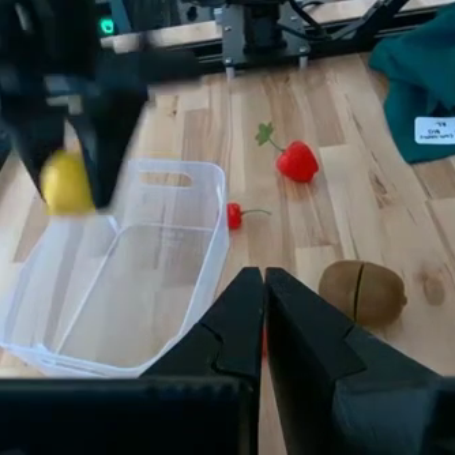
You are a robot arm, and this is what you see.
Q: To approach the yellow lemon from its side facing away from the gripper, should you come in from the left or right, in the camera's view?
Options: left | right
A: left
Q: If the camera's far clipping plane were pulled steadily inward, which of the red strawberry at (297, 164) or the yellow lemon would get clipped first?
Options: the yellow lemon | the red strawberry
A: the red strawberry
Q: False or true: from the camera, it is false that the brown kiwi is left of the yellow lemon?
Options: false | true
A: true
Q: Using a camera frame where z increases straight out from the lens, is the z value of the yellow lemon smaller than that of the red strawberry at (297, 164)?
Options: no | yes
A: yes
